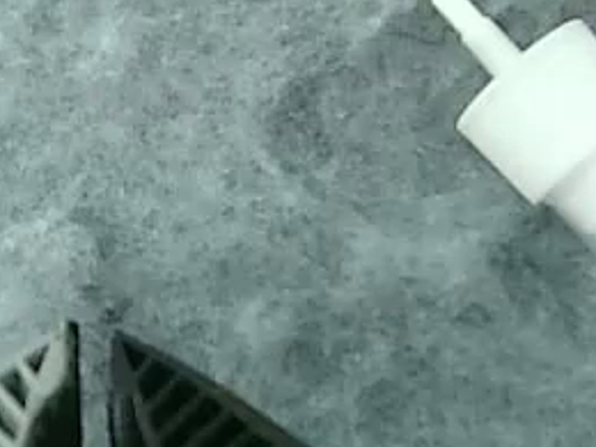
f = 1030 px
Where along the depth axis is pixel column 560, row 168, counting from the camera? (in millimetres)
It's roughly 141 millimetres from the lens.
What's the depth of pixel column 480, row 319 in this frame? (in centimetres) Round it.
About 15 centimetres from the camera.
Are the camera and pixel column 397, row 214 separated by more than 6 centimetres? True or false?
true
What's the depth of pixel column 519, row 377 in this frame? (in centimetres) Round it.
About 15 centimetres.
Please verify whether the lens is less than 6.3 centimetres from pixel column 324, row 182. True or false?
false
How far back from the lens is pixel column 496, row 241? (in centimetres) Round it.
15 centimetres or so.
